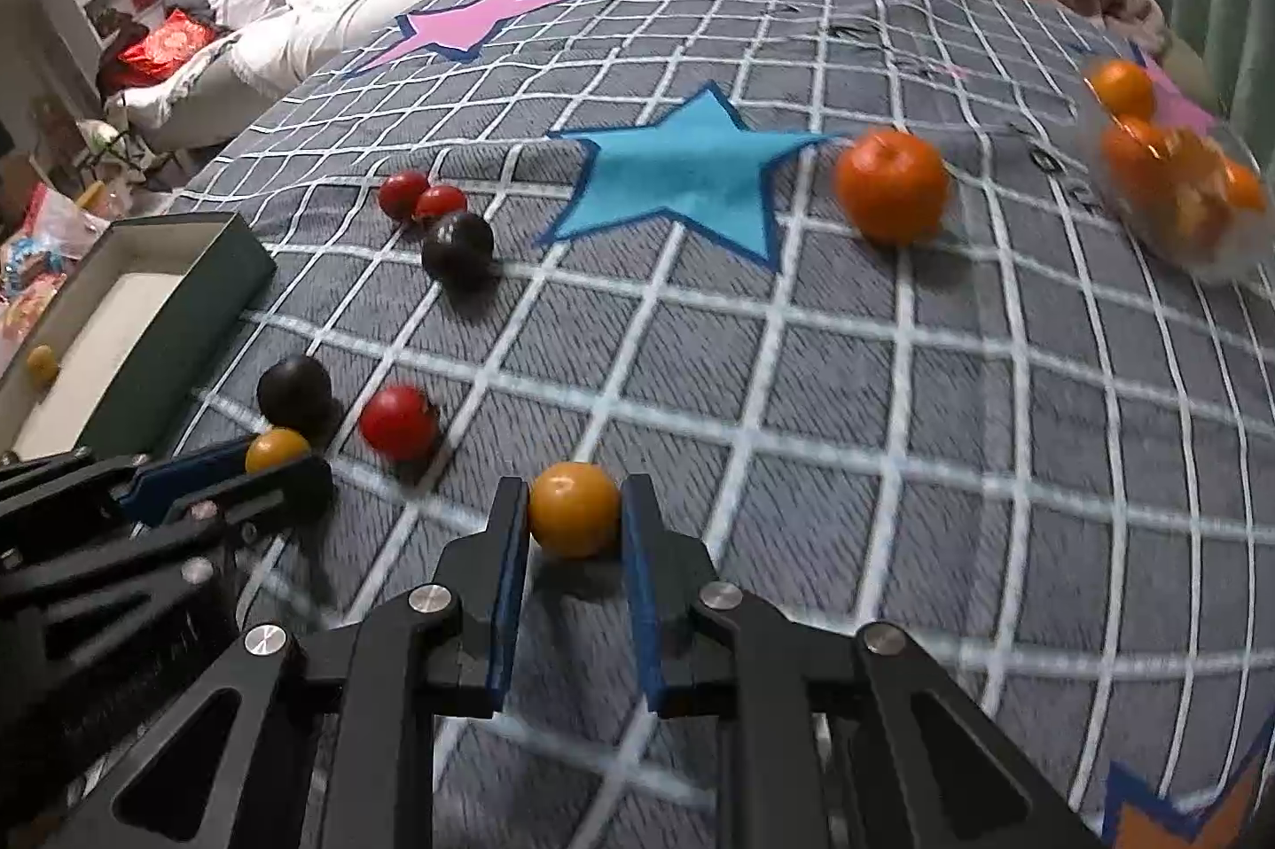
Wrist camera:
### the red tomato at pixel (399, 418) broader than 1 cm
(yes/no)
yes

### From the grey checked cloth at pixel (1010, 439), how far is the red tomato at pixel (399, 418) (cm)?
about 17 cm

